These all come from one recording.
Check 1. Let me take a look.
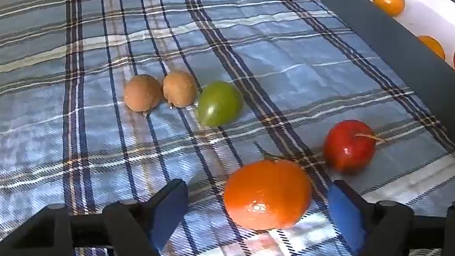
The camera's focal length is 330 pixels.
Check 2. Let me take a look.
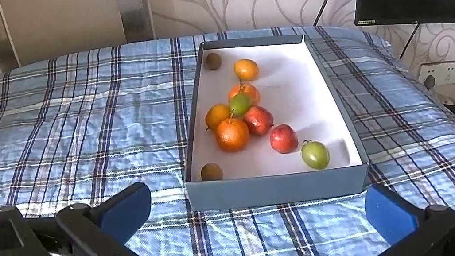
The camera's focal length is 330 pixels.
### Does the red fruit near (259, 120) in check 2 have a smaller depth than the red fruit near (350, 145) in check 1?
no

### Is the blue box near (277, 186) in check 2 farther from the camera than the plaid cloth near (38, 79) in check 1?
yes

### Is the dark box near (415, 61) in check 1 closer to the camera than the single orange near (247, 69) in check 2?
yes

